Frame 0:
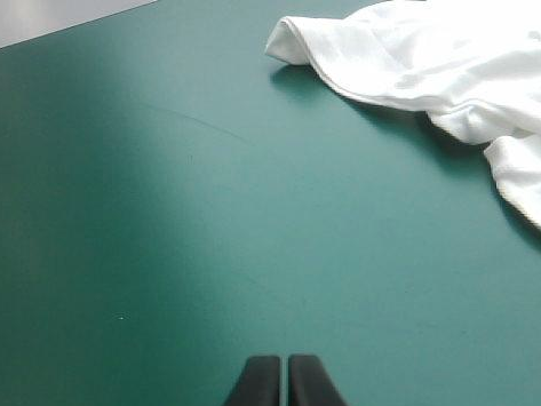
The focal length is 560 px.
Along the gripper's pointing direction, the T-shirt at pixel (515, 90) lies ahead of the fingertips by 0.246 m.
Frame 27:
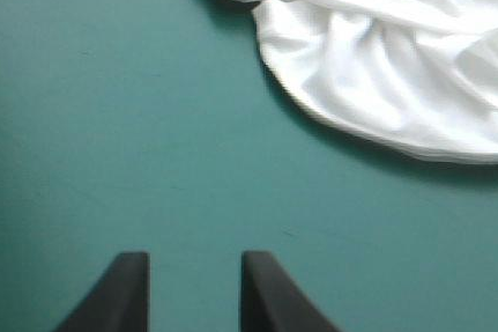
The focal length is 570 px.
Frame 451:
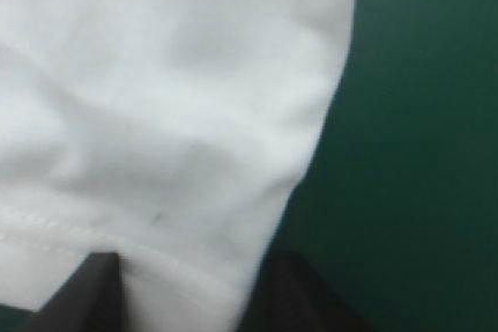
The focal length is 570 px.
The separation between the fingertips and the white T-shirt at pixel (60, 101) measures 0.049 m.
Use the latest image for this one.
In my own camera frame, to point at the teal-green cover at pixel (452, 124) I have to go up.
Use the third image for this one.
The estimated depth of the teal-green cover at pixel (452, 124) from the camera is 0.102 m.
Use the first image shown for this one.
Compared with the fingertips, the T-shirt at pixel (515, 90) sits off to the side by 0.139 m to the right.
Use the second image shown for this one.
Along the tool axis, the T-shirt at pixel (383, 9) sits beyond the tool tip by 0.220 m.
